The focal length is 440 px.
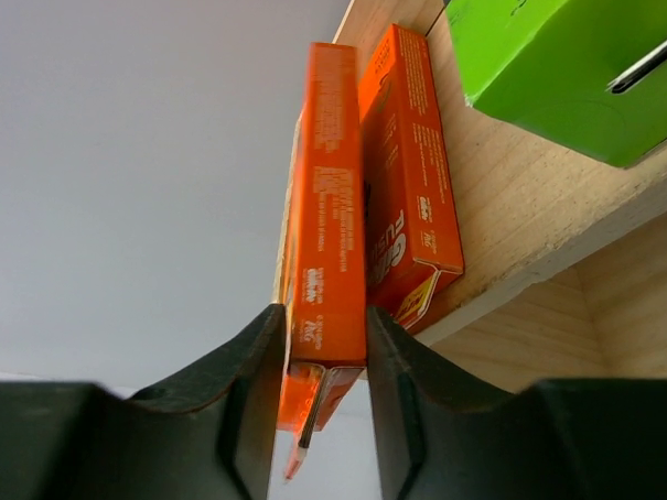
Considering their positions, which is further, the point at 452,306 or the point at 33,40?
the point at 33,40

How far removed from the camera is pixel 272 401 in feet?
0.406

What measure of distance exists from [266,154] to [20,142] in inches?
9.06

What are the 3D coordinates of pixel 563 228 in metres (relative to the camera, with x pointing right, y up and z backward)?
(0.074, 0.007, -0.139)

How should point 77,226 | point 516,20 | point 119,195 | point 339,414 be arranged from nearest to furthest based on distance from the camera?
1. point 516,20
2. point 119,195
3. point 77,226
4. point 339,414

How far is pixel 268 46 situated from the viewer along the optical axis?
0.330 meters

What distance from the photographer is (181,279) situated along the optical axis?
57.3cm

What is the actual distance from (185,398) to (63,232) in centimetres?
52.0

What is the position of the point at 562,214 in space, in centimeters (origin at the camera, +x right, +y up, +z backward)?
(7.4, 1.2, -14.1)

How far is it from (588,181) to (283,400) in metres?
0.124

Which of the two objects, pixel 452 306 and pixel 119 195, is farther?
pixel 119 195

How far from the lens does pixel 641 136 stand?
4.39 inches

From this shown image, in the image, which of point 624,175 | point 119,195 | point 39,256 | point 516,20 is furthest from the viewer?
point 39,256

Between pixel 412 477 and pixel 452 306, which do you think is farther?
pixel 452 306

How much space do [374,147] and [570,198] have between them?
12.1 centimetres

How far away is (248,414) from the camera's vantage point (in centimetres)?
8.9

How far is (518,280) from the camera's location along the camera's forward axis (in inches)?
6.24

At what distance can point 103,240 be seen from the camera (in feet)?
1.673

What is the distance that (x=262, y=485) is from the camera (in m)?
0.107

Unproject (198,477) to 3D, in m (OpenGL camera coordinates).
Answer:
(-0.019, -0.032, -0.060)

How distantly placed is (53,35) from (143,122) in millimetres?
89

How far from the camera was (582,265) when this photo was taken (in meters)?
0.381

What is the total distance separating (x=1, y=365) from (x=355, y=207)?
863 mm
